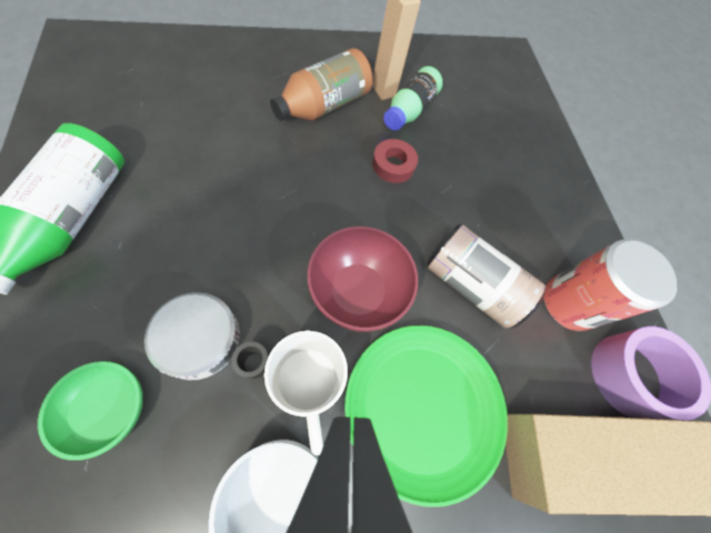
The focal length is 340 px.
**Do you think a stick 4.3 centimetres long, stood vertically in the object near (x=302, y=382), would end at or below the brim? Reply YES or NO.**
YES

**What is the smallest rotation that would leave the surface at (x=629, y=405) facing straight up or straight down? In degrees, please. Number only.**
90

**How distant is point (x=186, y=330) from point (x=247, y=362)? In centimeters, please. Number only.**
7.0

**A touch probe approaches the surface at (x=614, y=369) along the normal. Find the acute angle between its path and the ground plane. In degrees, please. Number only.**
0

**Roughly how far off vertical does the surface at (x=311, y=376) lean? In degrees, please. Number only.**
90

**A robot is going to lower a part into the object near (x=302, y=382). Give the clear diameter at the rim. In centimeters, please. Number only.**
6.7

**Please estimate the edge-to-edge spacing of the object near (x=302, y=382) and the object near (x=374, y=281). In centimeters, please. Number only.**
2.3

